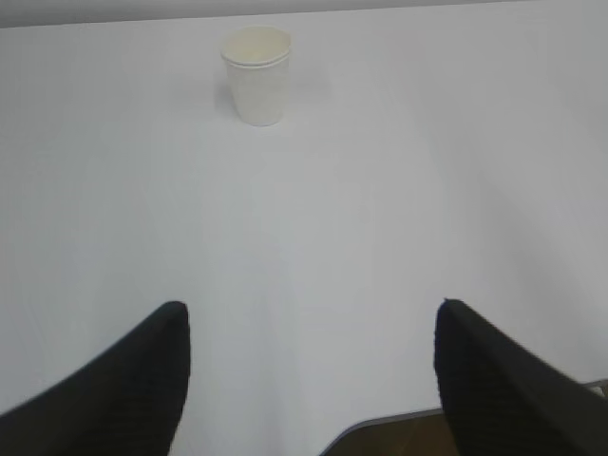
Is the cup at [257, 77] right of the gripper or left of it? left
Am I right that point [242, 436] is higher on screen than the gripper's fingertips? no
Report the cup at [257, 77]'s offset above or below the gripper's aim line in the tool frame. up: 3.4cm
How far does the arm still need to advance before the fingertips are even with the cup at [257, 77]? 38.6cm
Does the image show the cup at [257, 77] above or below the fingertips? above
